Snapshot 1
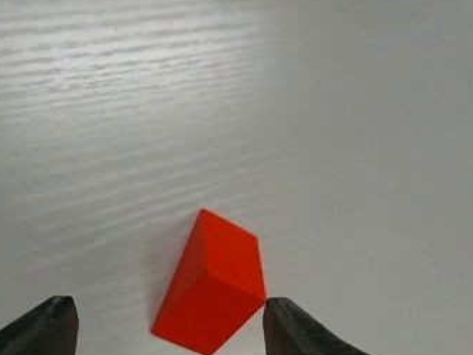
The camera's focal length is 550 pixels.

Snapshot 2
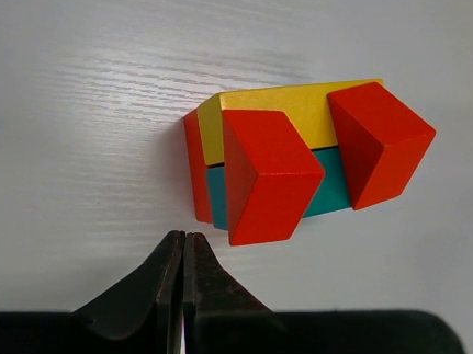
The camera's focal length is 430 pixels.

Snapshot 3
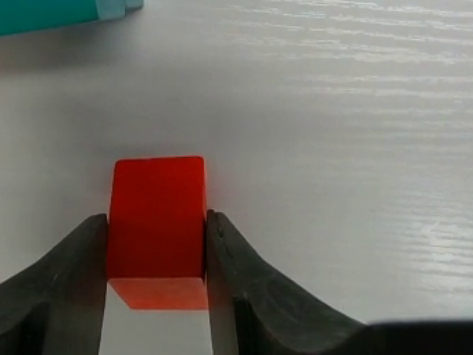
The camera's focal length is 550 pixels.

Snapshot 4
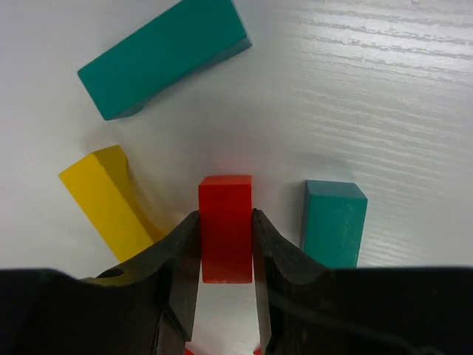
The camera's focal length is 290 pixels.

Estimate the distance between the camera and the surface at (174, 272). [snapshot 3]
13.5 centimeters

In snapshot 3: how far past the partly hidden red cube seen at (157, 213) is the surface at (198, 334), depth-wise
3.0 centimeters

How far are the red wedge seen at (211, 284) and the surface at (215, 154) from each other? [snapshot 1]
5.1 centimeters

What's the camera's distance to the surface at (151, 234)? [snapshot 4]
15.2 centimeters

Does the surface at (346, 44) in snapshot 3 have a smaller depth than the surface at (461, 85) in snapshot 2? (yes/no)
yes

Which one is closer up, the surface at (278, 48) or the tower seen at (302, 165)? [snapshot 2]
the tower seen at (302, 165)

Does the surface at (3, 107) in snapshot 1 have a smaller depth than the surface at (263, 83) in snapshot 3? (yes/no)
no

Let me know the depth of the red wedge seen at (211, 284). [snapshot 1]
17.3 centimeters

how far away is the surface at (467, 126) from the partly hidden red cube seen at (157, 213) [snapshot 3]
8.5 centimeters

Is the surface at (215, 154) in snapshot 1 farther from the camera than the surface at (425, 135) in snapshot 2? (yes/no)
yes

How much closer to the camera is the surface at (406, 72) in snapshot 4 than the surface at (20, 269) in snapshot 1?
3.4 centimeters

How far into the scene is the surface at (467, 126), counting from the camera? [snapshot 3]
15.2 centimeters

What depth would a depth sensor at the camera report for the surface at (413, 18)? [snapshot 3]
14.1 centimeters

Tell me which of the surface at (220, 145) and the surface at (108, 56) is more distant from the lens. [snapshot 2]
the surface at (108, 56)

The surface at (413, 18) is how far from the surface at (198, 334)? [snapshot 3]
11.0 centimeters

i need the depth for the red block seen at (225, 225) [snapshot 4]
13.9 centimeters

